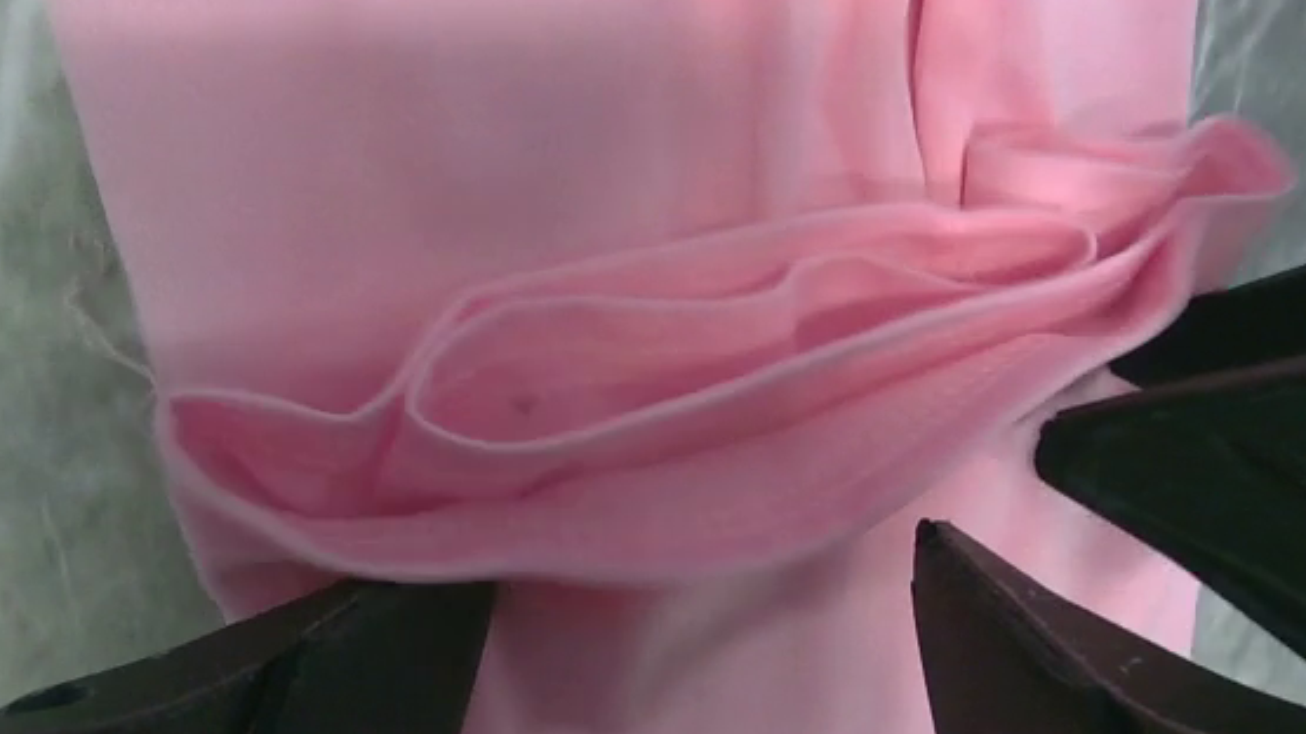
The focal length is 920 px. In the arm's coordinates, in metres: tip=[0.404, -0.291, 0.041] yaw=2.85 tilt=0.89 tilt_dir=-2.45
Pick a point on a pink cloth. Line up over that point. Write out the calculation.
Pink cloth: at (622, 234)
Spot straight below the gripper: (694, 536)
Error right in the image ≈ -0.005 m
Error up in the image ≈ 0.048 m
Image right, in the arm's axes = (cos(yaw), sin(yaw)) = (cos(2.85), sin(2.85)) = (-0.958, 0.287)
Image up, in the arm's axes = (-sin(yaw), cos(yaw)) = (-0.287, -0.958)
Move = error right × image right + error up × image up = -0.005 × (-0.958, 0.287) + 0.048 × (-0.287, -0.958) = (-0.009, -0.047) m
New position = tip + move = (0.404, -0.291) + (-0.009, -0.047) = (0.395, -0.338) m
Length of the move = √((-0.009)² + (-0.047)²) = 0.048 m
Lined up to begin with (within 0.02 m)? 0.048 ≥ 0.02, so no
